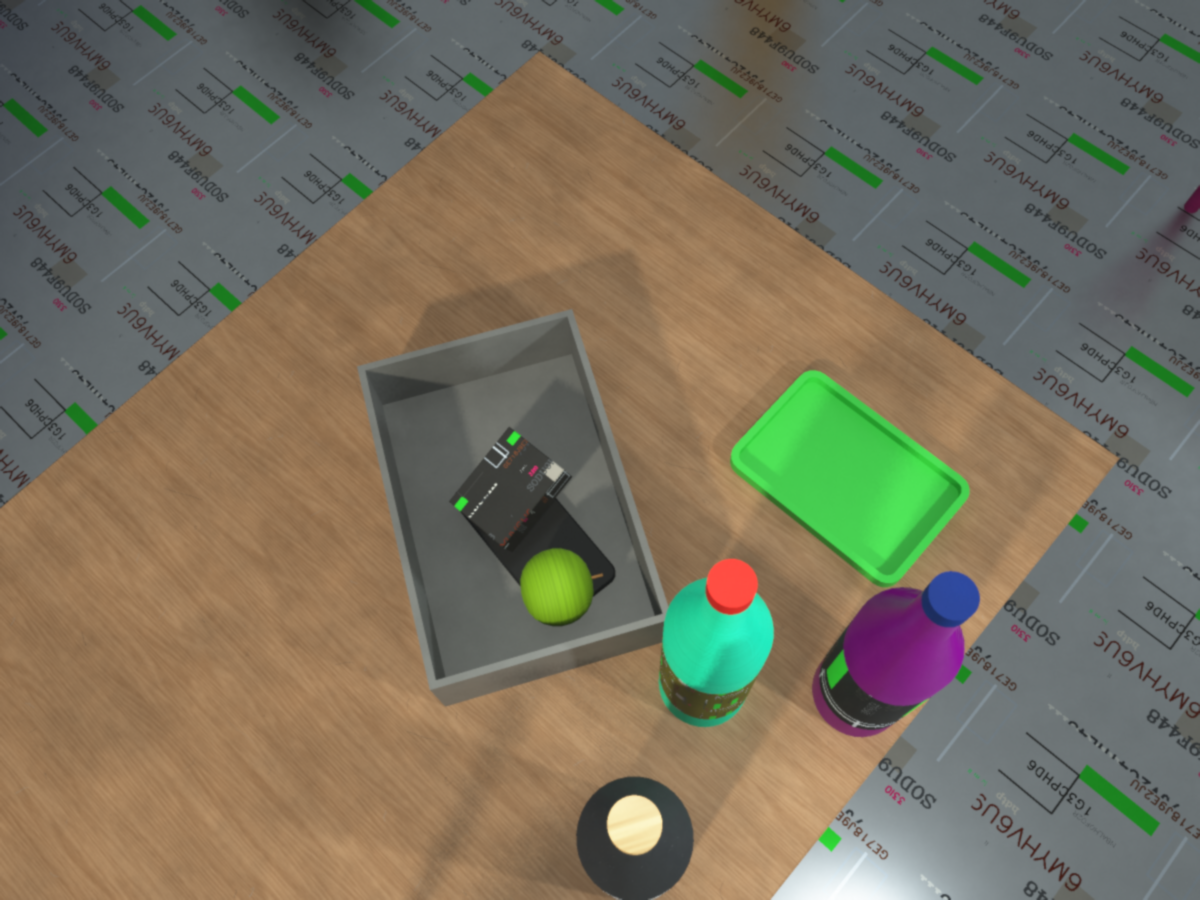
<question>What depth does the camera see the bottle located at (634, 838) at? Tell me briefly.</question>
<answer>Looks like 23.1 in.</answer>
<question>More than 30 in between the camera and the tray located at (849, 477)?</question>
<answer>yes</answer>
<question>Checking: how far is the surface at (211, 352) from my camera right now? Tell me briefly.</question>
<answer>About 41.7 in from the camera.</answer>
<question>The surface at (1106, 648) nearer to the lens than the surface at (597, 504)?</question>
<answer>no</answer>
